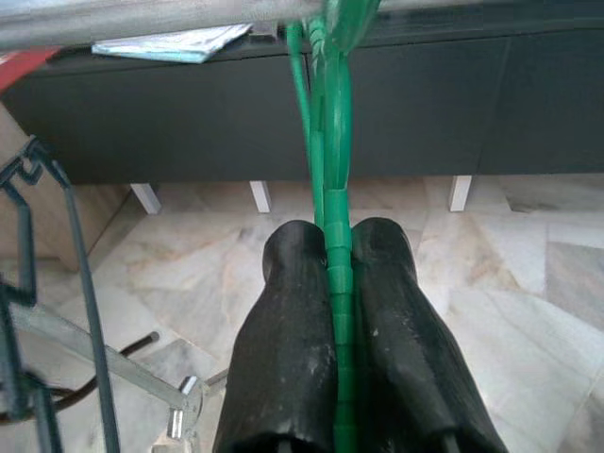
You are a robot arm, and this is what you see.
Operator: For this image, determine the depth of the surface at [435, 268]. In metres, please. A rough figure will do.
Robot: 0.95
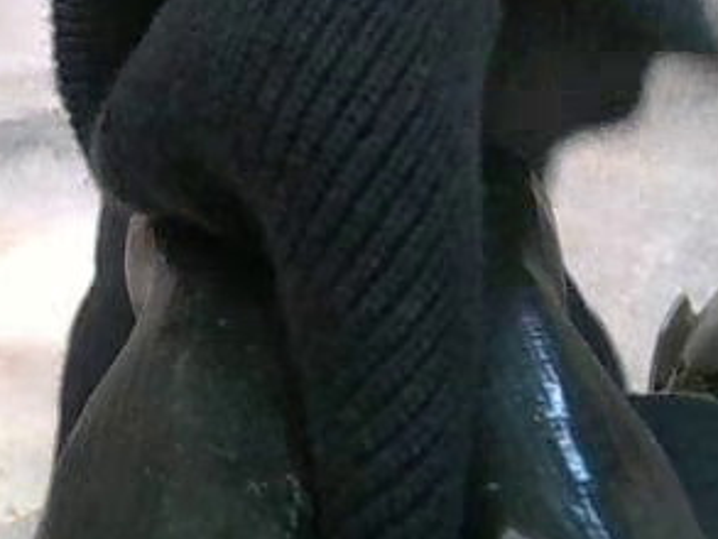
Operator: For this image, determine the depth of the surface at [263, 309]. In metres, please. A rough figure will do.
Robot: 0.06
